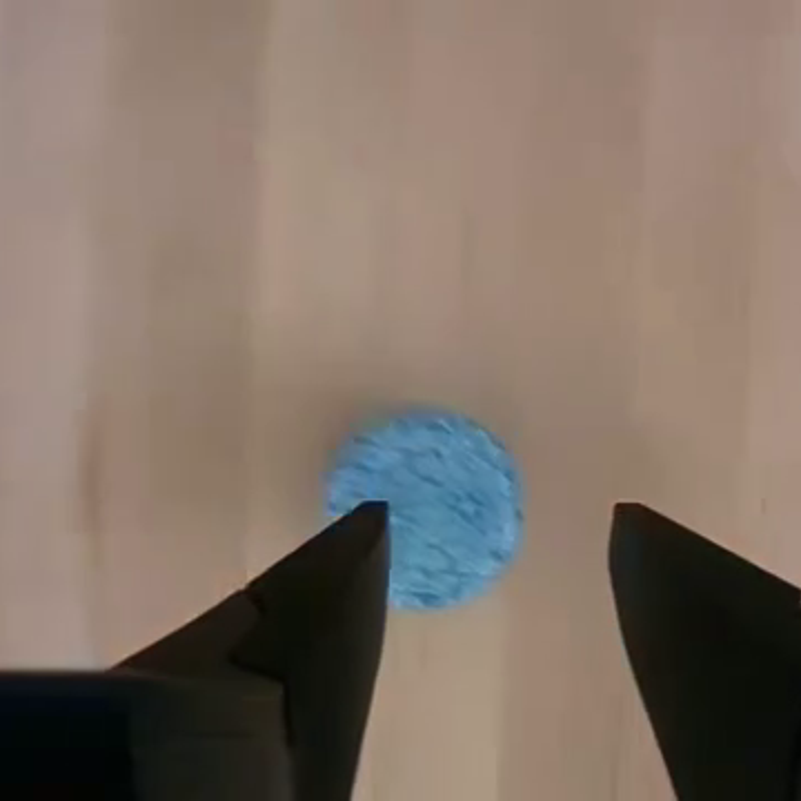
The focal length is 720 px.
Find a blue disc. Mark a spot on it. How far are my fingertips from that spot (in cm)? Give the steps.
Where the fingertips would meet: pixel (498, 534), depth ~ 11.0 cm
Blue disc: pixel (421, 463), depth ~ 21.7 cm
Ahead = object depth - fingertip depth = 21.7 - 11.0 = 10.7 cm
Right of the fingertips ~ -1.3 cm
Down from the fingertips ~ -0.2 cm
Total distance = sqrt(ahead**2 + right**2 + down**2) = sqrt(10.7**2 + (-1.3)**2 + (-0.2)**2) = 10.8 cm
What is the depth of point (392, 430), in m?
0.218
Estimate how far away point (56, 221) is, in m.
0.229
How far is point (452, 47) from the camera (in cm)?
25.5
